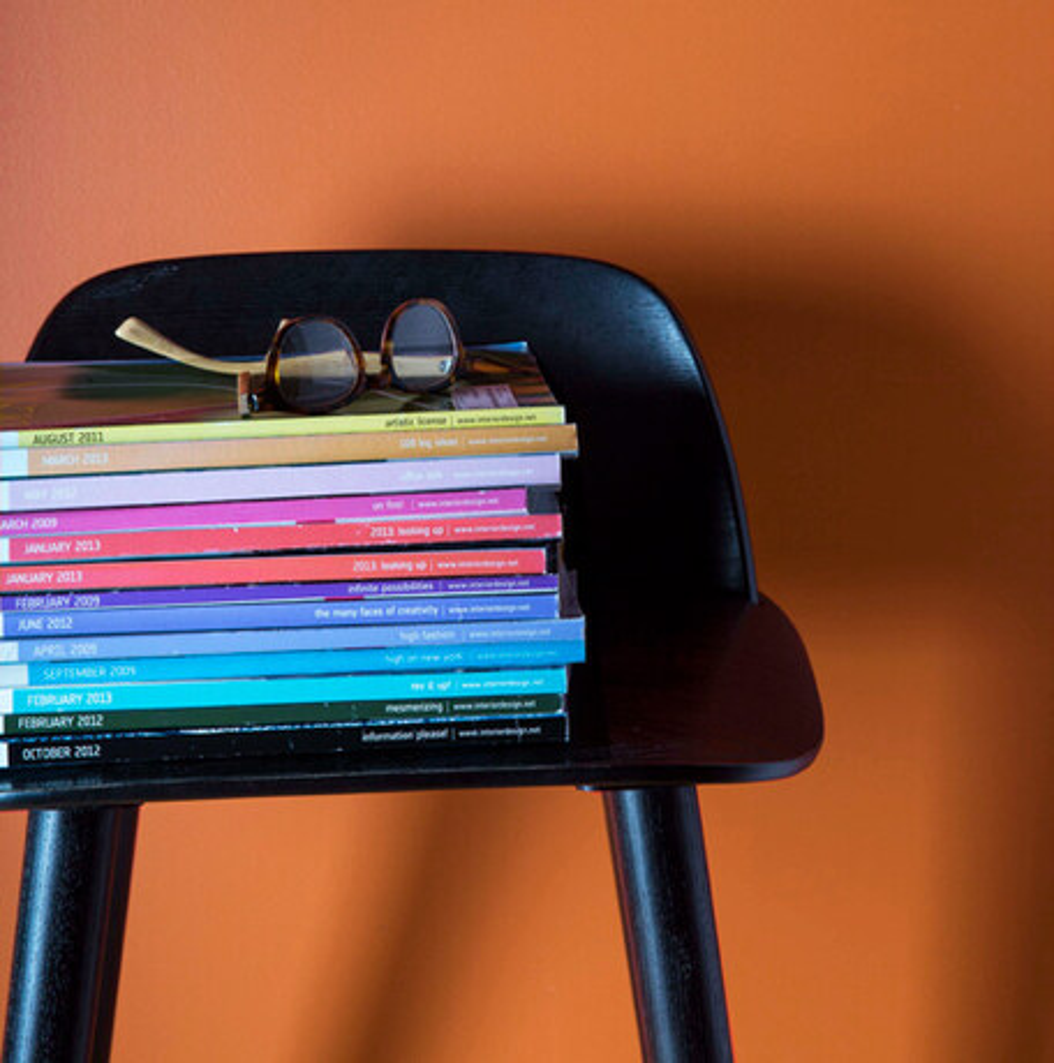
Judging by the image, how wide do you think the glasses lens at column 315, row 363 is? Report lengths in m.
Around 0.042 meters.

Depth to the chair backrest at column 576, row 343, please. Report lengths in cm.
Around 131.9 centimeters.

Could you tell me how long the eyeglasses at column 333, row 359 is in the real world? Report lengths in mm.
Around 157 millimeters.

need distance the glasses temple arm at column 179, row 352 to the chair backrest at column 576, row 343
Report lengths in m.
Around 0.319 meters.

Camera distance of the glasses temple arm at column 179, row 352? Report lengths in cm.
Around 107.2 centimeters.

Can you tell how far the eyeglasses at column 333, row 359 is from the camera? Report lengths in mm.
Around 1013 millimeters.

